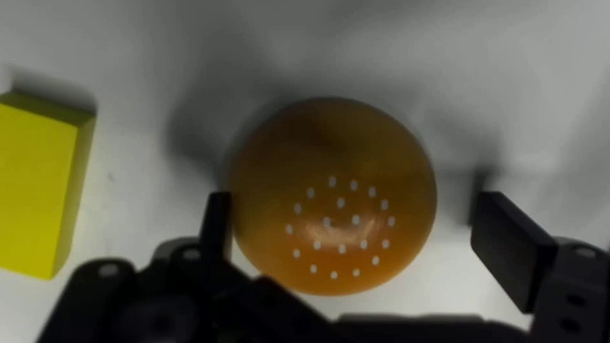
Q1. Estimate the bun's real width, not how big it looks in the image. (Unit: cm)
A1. about 6.4 centimetres

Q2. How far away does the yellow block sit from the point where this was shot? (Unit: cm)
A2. about 14.8 centimetres

